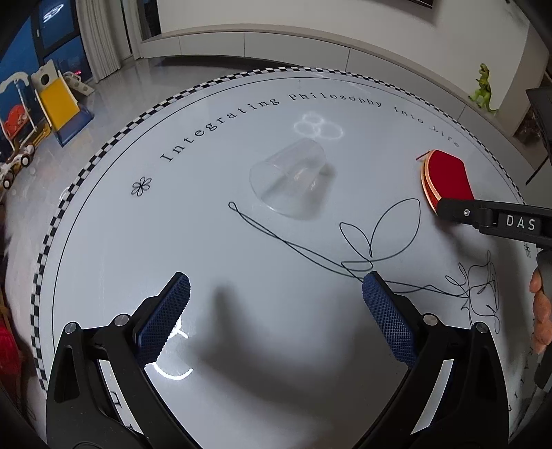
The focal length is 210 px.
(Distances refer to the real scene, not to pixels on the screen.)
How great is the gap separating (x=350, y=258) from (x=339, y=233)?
2.2 centimetres

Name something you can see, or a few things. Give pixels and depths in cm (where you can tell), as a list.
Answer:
- toy slide [58, 103]
- clear plastic cup [291, 178]
- round white table [172, 248]: 14.7 cm
- low white ledge [276, 45]: 92.1 cm

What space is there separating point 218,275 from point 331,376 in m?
0.103

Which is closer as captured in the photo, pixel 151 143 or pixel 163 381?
pixel 163 381

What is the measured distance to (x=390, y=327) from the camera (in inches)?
2.93

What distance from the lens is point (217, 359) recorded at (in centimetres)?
11.0

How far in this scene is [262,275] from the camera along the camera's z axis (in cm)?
14.1

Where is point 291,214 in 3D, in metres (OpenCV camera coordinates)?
(0.010, -0.005, 0.167)

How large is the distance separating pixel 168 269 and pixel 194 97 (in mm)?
261

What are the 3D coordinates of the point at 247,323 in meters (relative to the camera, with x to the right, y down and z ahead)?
(-0.019, 0.066, 0.124)

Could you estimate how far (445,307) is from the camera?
0.128 m

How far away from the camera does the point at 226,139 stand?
0.698 feet

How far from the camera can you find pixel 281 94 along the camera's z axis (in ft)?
0.892

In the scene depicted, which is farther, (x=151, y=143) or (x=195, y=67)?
(x=195, y=67)

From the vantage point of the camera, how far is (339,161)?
0.203 metres

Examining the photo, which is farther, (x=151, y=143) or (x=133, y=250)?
(x=151, y=143)

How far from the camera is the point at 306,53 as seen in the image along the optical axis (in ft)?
2.938

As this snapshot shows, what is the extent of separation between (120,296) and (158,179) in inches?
4.50
